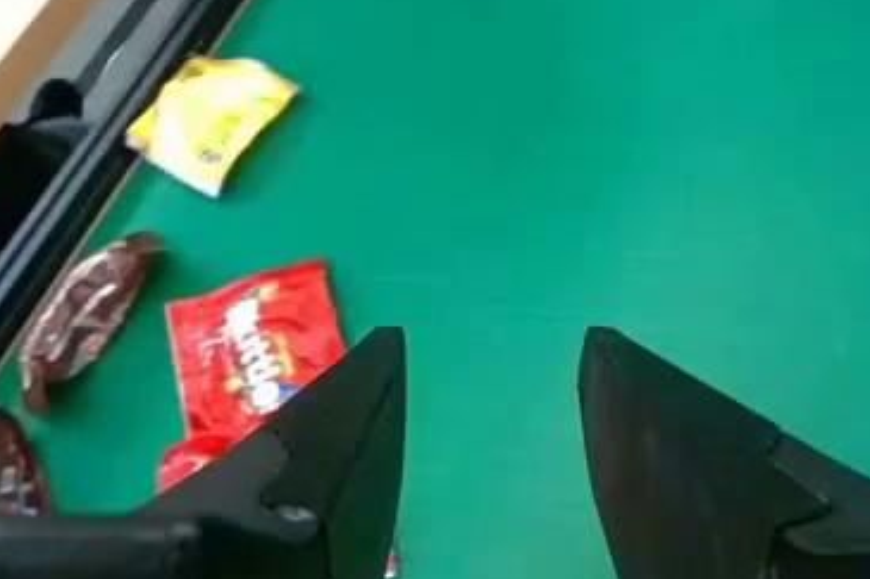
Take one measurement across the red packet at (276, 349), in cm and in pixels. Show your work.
True span ~ 7.3 cm
Opposite edges: (174, 373), (339, 335)
Apparent span = sqrt((339 - 174)**2 + (373 - 335)**2) = 169 px
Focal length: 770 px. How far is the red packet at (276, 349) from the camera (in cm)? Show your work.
Depth = focal length * true span / apparent span = 770 * 7.3 / 169 = 33.3 cm
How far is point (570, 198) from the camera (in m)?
0.316
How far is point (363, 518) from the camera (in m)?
0.073
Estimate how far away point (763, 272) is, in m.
0.277
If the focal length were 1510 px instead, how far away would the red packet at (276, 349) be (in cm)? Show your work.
Depth = focal length * true span / apparent span = 1510 * 7.3 / 169 = 65.2 cm
